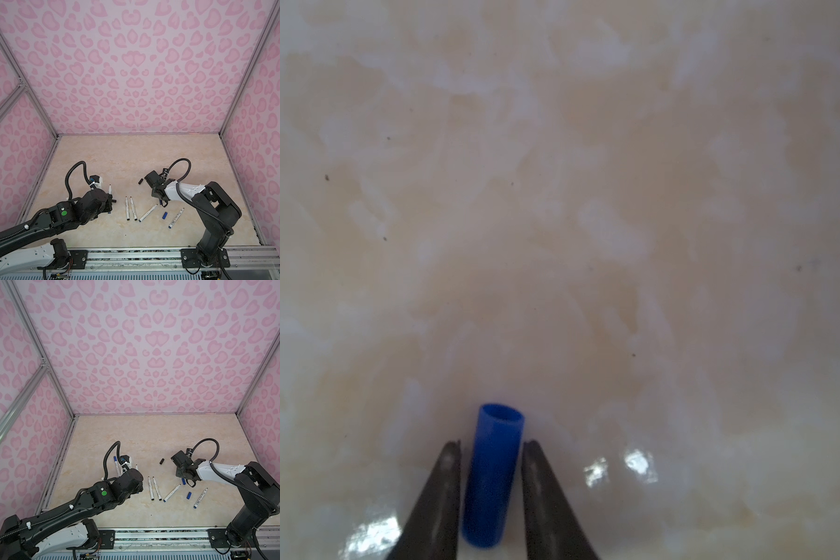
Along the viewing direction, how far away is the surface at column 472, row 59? 10.2cm
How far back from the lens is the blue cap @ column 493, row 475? 8.8cm
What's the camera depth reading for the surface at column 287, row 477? 8.3cm
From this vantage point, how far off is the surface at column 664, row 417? 11.1cm
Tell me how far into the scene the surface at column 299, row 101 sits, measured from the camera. 8.9cm
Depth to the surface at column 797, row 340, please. 12.2cm
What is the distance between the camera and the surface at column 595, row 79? 11.1cm
